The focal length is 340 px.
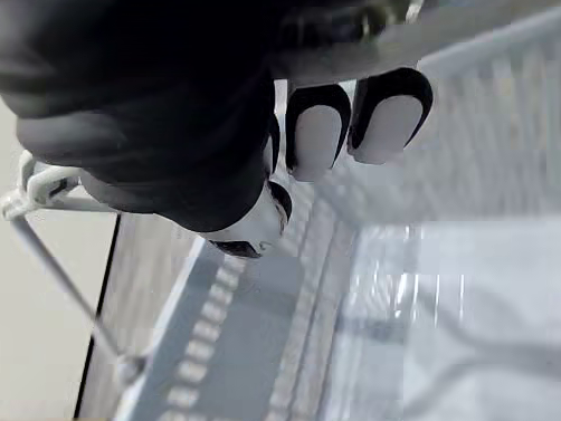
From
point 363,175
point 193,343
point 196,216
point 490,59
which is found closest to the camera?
point 196,216

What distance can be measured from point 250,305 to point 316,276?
90 mm

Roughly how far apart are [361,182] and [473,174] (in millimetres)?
93

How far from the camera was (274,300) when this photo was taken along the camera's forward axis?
0.915ft

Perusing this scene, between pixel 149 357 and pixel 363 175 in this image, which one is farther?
pixel 363 175

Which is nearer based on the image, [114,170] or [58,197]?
[114,170]

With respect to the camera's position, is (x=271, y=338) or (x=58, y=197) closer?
(x=58, y=197)

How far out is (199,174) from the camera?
6.9cm

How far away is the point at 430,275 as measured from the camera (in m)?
0.316

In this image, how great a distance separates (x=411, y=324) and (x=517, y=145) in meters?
0.169

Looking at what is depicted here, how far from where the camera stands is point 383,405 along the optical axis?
0.942 feet

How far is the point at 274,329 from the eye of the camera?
0.277 metres

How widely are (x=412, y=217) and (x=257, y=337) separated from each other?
0.604ft

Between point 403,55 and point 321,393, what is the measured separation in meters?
0.317

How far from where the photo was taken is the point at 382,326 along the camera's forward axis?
12.55 inches

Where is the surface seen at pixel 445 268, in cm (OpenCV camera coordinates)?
(14.2, 5.0, 30.9)

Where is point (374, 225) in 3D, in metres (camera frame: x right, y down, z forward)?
(0.093, 0.014, 0.351)

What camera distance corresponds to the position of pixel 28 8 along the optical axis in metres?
0.035

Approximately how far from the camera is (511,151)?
0.727ft

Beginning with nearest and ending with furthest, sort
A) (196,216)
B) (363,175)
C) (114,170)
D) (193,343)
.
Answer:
1. (114,170)
2. (196,216)
3. (193,343)
4. (363,175)

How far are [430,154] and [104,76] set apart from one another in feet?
0.828

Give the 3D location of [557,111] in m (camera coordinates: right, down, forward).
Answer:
(0.135, -0.049, 0.180)

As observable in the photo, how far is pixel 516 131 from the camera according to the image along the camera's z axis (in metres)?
0.203
